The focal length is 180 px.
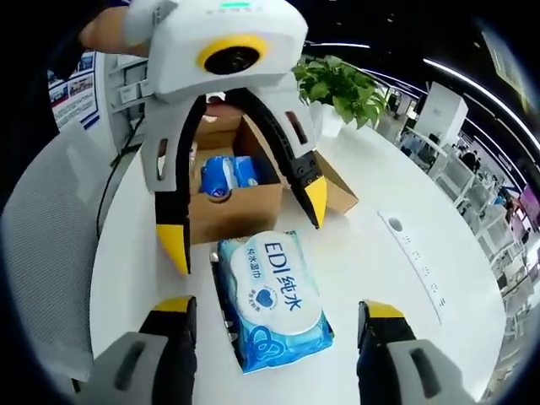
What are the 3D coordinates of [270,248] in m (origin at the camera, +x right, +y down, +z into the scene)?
(-0.007, 0.032, 0.179)

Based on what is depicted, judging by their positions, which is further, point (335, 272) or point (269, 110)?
point (335, 272)

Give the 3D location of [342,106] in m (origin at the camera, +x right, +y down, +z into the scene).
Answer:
(0.201, -0.345, 0.450)

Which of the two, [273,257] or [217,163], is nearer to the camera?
[273,257]

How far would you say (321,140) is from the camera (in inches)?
22.37

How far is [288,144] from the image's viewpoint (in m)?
0.115

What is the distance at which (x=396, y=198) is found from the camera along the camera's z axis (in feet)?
1.348

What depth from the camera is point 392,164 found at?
1.925 ft

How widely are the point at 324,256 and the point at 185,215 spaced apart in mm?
209

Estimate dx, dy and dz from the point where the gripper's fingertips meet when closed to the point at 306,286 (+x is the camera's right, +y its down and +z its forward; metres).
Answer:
(0.016, 0.009, 0.028)

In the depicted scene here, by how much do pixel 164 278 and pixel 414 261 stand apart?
1.432 ft

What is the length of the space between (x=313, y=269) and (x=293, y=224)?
0.278 ft

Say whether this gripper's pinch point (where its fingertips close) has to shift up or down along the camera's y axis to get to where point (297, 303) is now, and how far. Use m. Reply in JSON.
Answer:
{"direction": "down", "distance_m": 0.019}

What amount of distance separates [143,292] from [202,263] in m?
0.098

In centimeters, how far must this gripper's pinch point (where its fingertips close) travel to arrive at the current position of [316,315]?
3.9

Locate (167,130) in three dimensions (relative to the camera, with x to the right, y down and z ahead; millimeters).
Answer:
(-67, -53, 84)

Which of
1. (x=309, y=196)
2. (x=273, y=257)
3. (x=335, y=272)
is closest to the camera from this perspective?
(x=309, y=196)

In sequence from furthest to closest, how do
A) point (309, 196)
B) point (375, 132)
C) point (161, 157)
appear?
point (375, 132), point (309, 196), point (161, 157)

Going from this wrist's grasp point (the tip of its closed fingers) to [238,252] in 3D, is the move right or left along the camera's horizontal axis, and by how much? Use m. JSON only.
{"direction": "left", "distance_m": 0.049}

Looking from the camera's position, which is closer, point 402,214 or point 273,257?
point 273,257

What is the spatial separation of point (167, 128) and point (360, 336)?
17.0cm

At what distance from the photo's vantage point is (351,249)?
0.274 meters

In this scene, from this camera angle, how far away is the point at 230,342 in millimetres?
159

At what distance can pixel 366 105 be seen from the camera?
1.436ft

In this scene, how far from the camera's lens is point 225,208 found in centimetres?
20.5

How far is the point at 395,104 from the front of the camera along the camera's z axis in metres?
3.946

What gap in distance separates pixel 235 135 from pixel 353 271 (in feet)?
1.327
